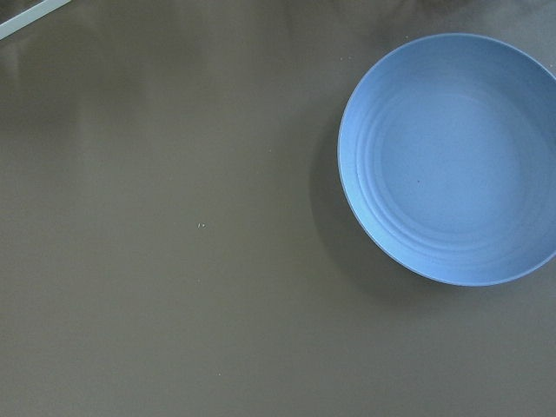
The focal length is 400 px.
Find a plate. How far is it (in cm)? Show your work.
Position in the image: (446, 141)
Opposite edges: (446, 34), (446, 282)
Size in pixels = 282 - 34 = 248 px
Physical size ≈ 22.4 cm
Depth = focal length × physical size / size in pixels = 400 × 22.4 / 248 = 36.1 cm
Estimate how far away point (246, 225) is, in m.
0.364
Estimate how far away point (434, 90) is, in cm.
38.3
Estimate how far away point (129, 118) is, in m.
0.372
